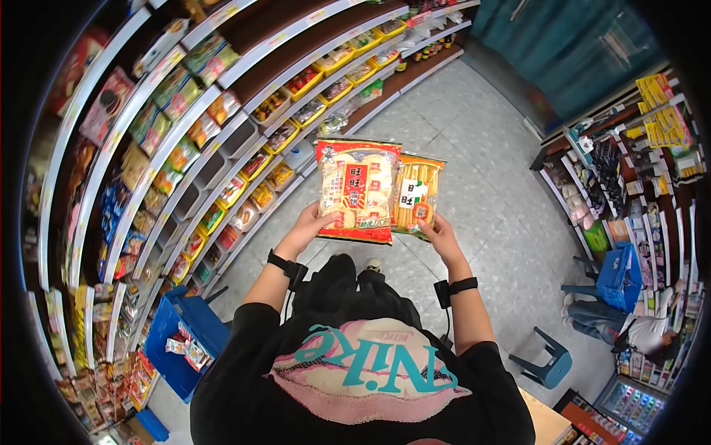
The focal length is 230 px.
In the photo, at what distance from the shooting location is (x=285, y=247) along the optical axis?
473mm

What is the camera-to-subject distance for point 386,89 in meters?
1.37

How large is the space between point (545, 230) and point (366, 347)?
182.4 centimetres

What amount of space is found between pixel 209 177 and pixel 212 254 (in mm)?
599

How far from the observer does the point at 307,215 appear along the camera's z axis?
1.656 feet

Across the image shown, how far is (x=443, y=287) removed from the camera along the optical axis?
50.4cm

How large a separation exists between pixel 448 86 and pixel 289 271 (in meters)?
1.79

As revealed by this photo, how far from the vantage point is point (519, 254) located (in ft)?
4.61

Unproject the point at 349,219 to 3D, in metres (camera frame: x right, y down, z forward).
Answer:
(-0.035, -0.022, 0.489)

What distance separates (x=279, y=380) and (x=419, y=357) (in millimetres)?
190

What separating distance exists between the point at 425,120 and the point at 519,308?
62.85 inches

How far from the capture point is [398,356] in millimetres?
278

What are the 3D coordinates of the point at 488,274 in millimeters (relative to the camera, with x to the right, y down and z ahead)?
(855, 312, 1401)

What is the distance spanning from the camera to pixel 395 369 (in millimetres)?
256

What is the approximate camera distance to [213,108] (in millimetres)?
528

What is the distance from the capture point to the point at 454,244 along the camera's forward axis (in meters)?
0.51

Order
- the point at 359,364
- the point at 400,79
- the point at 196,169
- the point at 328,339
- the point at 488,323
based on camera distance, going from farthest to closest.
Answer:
the point at 400,79, the point at 196,169, the point at 488,323, the point at 328,339, the point at 359,364

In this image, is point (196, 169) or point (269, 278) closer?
point (269, 278)

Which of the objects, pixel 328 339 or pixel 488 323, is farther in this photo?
pixel 488 323

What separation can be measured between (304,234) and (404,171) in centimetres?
27.6

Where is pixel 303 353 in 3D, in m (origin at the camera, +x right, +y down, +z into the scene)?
(-0.082, 0.162, 0.260)

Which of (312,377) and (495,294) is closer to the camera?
(312,377)

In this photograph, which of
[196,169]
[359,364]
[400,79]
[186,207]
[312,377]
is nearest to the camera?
[312,377]
